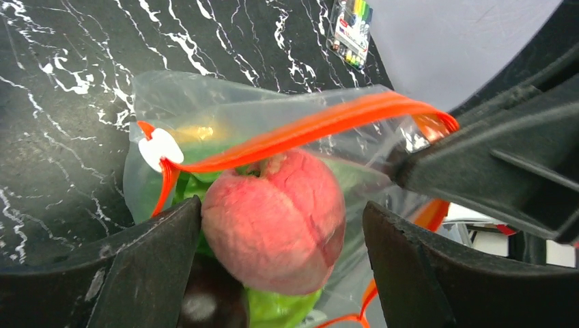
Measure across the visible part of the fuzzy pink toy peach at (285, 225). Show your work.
Real span ≈ 6.5 cm
Opposite edges: (212, 249), (345, 207)
Apparent span = √((345 − 212)² + (249 − 207)²) = 139 px
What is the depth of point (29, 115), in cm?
26.9
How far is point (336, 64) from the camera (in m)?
0.54
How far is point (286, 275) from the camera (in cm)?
12.7
